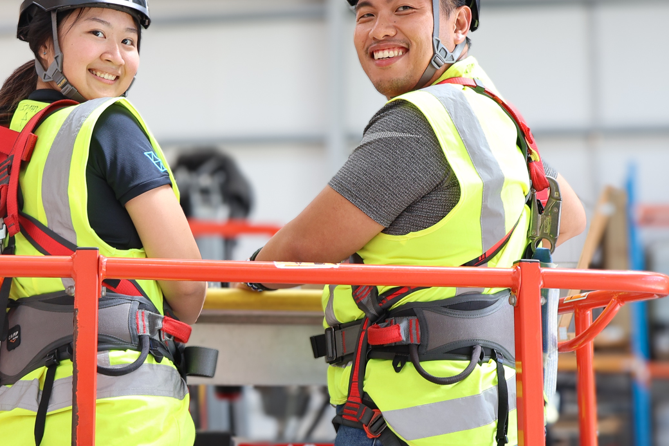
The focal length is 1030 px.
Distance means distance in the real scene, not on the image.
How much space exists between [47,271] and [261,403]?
3.44 metres

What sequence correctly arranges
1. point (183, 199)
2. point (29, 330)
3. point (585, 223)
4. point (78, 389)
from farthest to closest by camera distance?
point (183, 199)
point (585, 223)
point (29, 330)
point (78, 389)

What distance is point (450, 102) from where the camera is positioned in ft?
7.00

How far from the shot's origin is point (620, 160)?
45.3ft

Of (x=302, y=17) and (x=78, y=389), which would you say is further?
(x=302, y=17)

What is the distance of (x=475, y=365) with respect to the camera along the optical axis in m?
2.06

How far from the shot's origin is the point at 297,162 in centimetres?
1412

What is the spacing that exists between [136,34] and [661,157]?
12141 millimetres

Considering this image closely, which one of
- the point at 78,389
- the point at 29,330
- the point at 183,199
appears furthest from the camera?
the point at 183,199

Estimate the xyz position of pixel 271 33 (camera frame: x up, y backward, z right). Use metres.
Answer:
(2.68, -14.45, -0.90)

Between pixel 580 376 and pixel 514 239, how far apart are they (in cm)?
38

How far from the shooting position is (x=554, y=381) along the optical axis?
2491mm

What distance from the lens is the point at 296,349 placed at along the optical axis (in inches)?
135

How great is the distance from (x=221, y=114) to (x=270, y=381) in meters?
11.2

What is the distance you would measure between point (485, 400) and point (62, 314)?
2.80 ft

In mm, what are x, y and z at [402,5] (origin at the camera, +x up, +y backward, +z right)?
(505, -2396, 156)

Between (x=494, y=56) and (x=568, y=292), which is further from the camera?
(x=494, y=56)

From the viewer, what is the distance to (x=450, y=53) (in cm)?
239

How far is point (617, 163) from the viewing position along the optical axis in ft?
45.4

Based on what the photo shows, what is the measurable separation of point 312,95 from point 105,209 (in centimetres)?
1227

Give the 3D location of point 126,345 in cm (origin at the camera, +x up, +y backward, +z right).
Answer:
(-24, -199, -41)

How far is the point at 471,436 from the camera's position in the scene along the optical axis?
2042 millimetres

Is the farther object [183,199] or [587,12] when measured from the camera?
[587,12]
